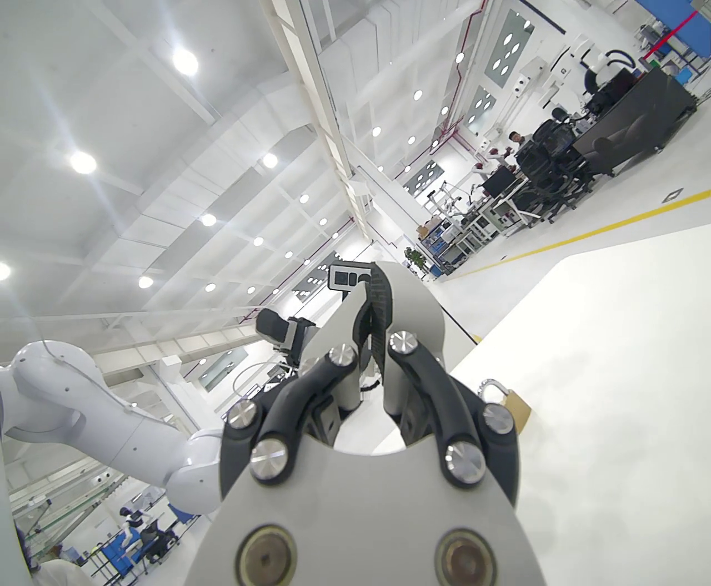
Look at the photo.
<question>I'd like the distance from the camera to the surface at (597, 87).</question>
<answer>2.72 m.</answer>
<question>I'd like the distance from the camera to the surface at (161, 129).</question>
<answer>2.51 m.</answer>
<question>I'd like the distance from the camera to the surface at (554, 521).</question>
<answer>0.18 m.</answer>
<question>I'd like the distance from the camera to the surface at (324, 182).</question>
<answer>5.25 m.</answer>
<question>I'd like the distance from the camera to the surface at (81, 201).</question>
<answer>2.47 m.</answer>
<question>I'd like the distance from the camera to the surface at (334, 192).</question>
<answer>5.72 m.</answer>
